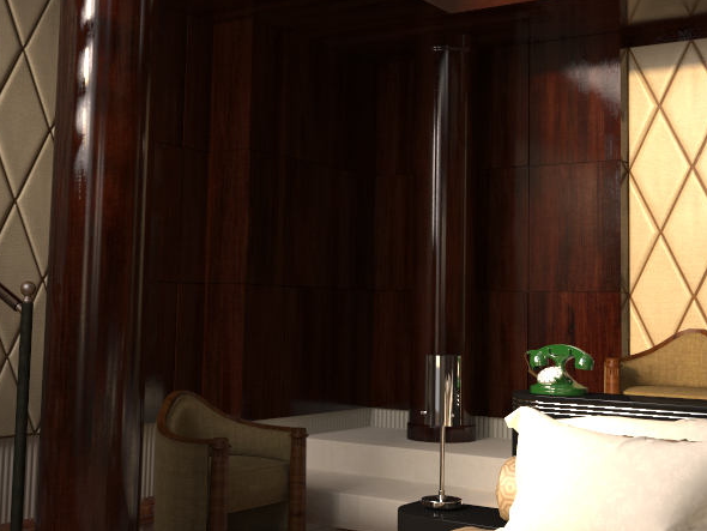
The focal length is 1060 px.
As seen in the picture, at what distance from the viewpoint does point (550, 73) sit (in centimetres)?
512

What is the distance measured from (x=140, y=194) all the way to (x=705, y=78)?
280 cm

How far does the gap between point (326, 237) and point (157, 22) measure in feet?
6.89

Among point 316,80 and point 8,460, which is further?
point 316,80

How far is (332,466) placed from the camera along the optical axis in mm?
4934

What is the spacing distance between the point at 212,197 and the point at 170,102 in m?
0.48

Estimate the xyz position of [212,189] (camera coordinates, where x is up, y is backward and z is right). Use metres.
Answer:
(0.35, -4.89, -0.65)

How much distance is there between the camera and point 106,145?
10.4ft

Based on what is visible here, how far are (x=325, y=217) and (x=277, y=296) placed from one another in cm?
54

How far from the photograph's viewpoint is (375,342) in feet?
18.4

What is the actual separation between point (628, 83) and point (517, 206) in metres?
0.79

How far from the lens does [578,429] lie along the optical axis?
2080 mm

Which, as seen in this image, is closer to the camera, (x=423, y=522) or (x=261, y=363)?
(x=423, y=522)

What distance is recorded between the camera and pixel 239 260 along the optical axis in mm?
4777

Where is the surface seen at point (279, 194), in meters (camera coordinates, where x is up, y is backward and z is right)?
(0.33, -4.96, -0.34)

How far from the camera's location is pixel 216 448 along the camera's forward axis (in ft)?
12.2

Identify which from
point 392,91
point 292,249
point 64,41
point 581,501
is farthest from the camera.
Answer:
point 392,91

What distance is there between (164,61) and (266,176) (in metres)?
0.69

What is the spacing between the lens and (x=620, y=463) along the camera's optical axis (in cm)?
196

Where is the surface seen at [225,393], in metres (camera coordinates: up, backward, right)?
(-0.57, -4.78, -0.57)

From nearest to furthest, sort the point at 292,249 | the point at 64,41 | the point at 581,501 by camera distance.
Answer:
the point at 581,501
the point at 64,41
the point at 292,249

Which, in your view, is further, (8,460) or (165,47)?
(165,47)

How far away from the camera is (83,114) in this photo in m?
3.18
